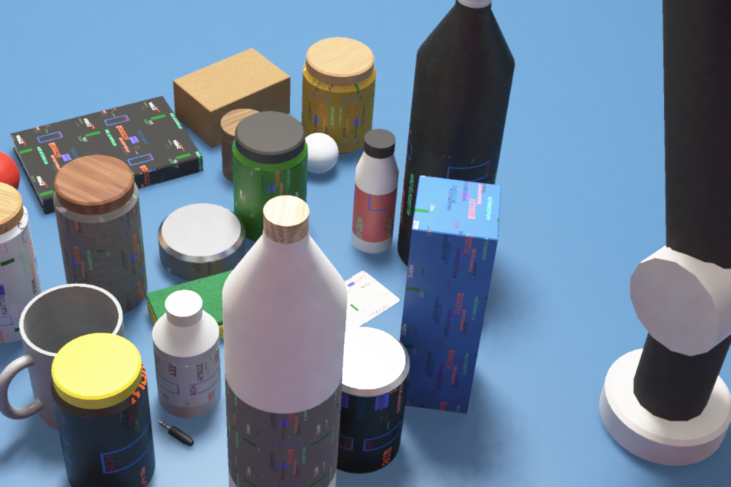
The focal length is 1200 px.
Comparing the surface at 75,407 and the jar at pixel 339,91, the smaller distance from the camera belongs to the surface at 75,407.
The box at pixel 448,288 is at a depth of 97 cm.
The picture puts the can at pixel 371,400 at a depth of 95 cm.
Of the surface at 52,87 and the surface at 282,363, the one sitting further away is the surface at 52,87.
